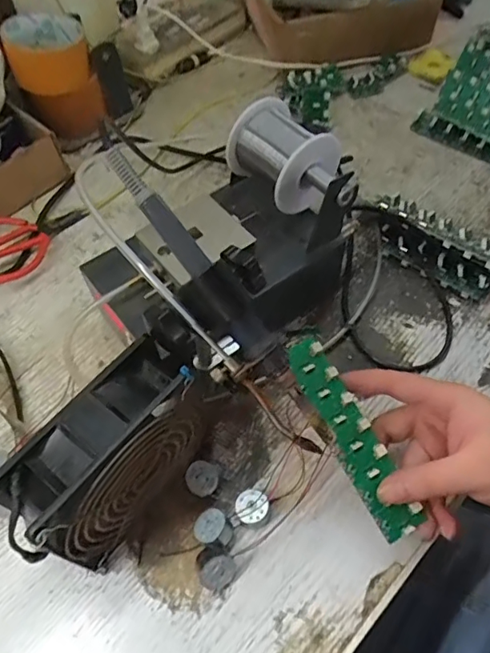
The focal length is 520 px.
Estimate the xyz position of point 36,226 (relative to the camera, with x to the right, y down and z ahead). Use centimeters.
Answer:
(-20.4, -9.7, 51.0)

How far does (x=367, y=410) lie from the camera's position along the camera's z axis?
1.333ft

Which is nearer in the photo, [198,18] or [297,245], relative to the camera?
[297,245]

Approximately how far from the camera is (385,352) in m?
0.430

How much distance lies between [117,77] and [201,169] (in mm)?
147

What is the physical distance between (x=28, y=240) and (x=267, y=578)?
0.370 meters

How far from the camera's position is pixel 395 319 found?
44.7 centimetres

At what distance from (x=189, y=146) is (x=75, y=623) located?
45.4cm

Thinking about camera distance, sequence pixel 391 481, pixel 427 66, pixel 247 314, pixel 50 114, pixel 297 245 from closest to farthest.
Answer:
1. pixel 247 314
2. pixel 391 481
3. pixel 297 245
4. pixel 50 114
5. pixel 427 66

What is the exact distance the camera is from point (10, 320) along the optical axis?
1.522ft

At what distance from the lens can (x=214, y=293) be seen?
28.7 cm

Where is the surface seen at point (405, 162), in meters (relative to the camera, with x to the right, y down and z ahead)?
(0.168, -0.171, 0.546)

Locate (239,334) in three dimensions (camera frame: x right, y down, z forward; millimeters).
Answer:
(-3, 4, 297)

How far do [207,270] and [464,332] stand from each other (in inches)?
10.01

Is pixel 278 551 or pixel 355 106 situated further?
pixel 355 106

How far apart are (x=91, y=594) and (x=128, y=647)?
0.041 meters

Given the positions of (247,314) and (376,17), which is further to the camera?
(376,17)

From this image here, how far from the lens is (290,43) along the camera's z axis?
610mm

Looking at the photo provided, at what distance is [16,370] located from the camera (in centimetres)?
43.8

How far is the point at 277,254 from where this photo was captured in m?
0.401

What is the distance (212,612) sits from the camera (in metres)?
0.335

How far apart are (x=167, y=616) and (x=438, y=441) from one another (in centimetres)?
20.9

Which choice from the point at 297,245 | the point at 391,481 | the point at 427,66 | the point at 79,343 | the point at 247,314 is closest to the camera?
the point at 247,314
